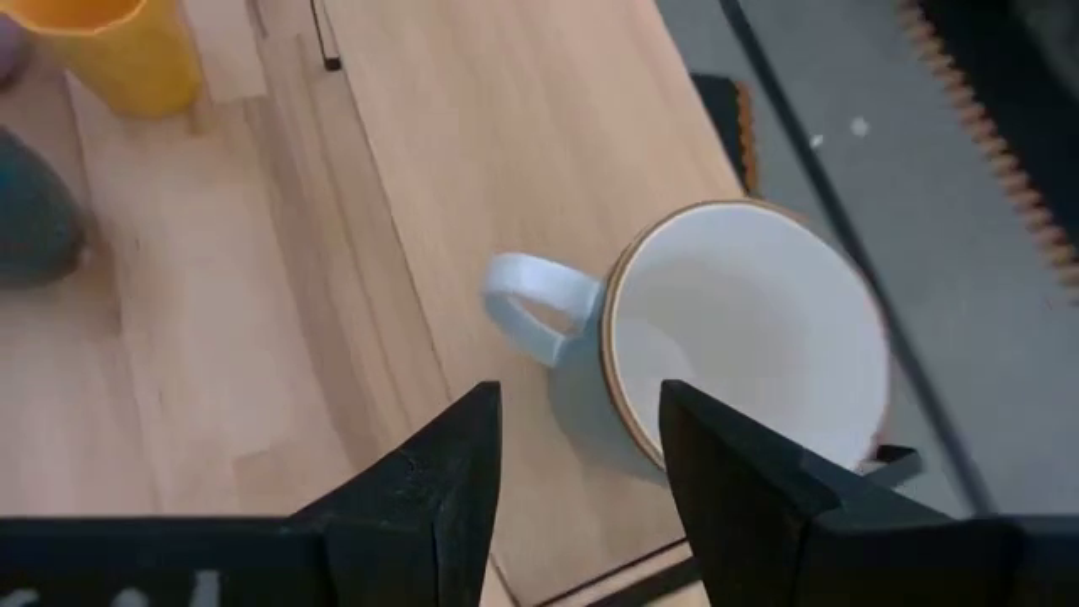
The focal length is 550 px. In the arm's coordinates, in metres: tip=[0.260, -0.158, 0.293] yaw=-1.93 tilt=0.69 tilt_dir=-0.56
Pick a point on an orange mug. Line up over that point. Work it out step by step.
Orange mug: pixel (125, 49)
Where the gripper would land: (479, 461)
Gap right in the image ~ -0.238 m
Gap up in the image ~ 0.245 m
Image right, in the arm's axes = (cos(yaw), sin(yaw)) = (cos(-1.93), sin(-1.93)) = (-0.352, -0.936)
Image up, in the arm's axes = (-sin(yaw), cos(yaw)) = (0.936, -0.352)
Move = gap right * image right + gap up * image up = -0.238 * (-0.352, -0.936) + 0.245 * (0.936, -0.352) = (0.313, 0.137) m
New position = tip + move = (0.260, -0.158) + (0.313, 0.137) = (0.573, -0.021) m
Distance to move = sqrt(0.313**2 + 0.137**2) = 0.342 m
Already lined up (within 0.02 m)? 0.342 >= 0.02, so no
